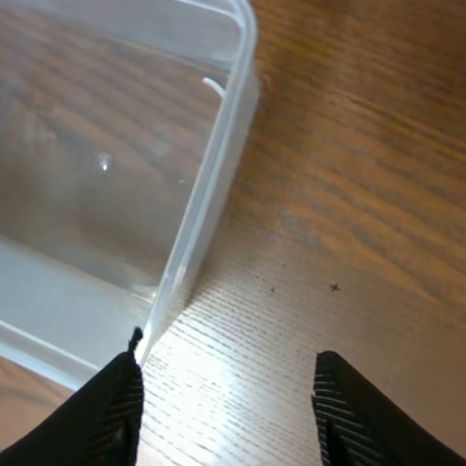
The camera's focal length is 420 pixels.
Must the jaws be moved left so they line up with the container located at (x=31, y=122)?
yes

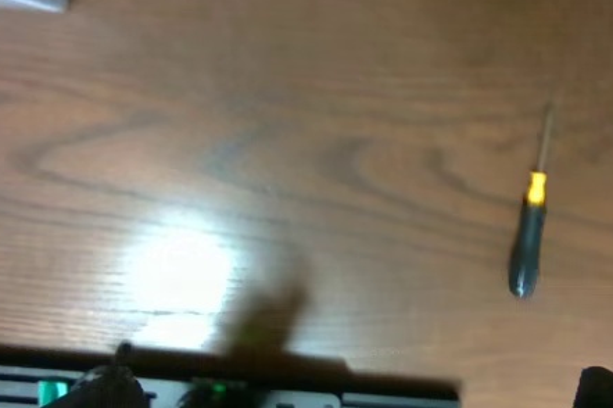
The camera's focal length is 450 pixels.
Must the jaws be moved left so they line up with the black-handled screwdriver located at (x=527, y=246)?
no

